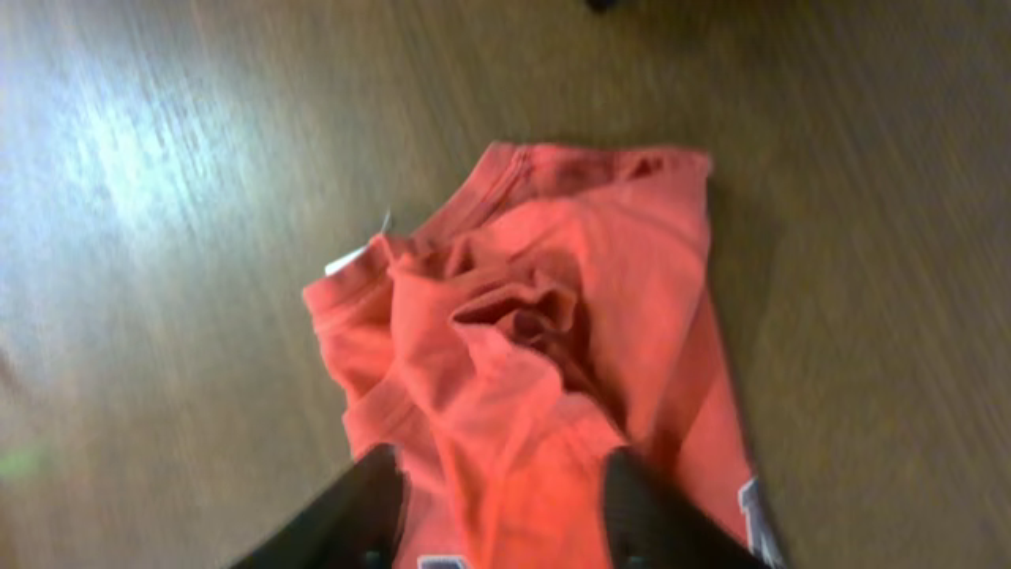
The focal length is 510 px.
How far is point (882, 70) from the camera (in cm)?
23.7
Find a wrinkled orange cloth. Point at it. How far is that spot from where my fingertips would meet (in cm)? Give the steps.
Where the fingertips would meet: pixel (499, 471), depth ≈ 9.5 cm
Wrinkled orange cloth: pixel (517, 332), depth ≈ 20.1 cm
Ahead = object depth − fingertip depth = 20.1 − 9.5 = 10.6 cm
Right of the fingertips ≈ 0.7 cm
Down from the fingertips ≈ -1.5 cm
Total distance = √(ahead² + right² + down²) = √(10.6² + 0.7² + (-1.5)²) = 10.7 cm
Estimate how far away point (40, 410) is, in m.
0.272
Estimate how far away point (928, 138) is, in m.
0.231
